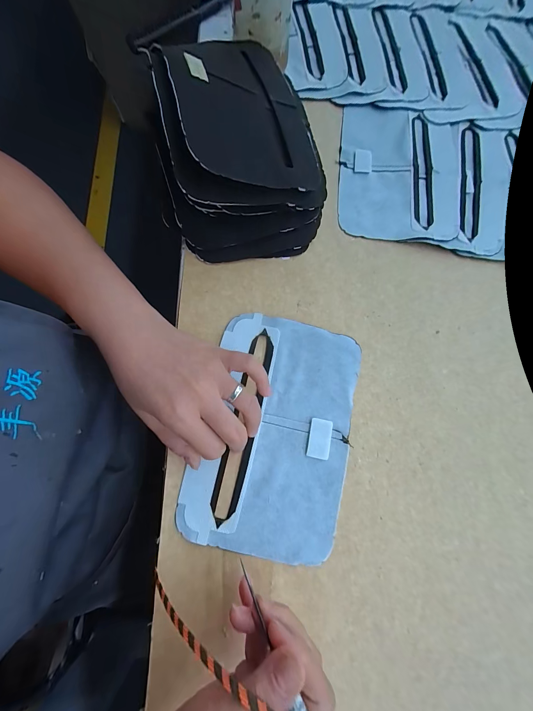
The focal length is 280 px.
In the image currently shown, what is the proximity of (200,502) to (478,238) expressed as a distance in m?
0.374

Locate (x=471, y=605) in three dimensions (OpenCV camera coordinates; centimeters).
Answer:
(16.2, 19.7, 21.8)

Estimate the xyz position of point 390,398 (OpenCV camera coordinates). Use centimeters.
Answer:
(11.5, 4.0, 25.7)

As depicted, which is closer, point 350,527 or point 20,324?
point 20,324

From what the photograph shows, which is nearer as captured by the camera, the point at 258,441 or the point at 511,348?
the point at 258,441

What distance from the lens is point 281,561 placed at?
218mm

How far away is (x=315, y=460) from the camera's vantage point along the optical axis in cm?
23.8

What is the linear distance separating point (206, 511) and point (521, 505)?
0.874 ft

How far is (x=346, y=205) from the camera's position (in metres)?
0.301

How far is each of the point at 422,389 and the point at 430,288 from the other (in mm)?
107

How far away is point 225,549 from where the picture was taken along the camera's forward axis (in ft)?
0.716

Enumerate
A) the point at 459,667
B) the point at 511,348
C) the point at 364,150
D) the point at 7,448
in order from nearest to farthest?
the point at 7,448
the point at 459,667
the point at 511,348
the point at 364,150

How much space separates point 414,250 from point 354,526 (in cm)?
27.4

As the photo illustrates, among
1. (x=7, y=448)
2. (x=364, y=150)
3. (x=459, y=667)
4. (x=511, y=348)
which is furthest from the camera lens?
(x=364, y=150)

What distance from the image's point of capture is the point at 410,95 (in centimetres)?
33.4

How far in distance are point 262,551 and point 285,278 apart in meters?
0.242

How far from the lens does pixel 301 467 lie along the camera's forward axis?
0.237 meters

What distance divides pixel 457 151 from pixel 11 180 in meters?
0.441

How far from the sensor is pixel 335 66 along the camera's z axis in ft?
1.121

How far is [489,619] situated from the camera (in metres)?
0.216

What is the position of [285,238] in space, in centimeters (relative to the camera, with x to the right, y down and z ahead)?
(1.9, -11.8, 27.9)

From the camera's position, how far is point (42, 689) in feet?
1.845

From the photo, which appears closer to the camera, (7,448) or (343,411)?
(7,448)
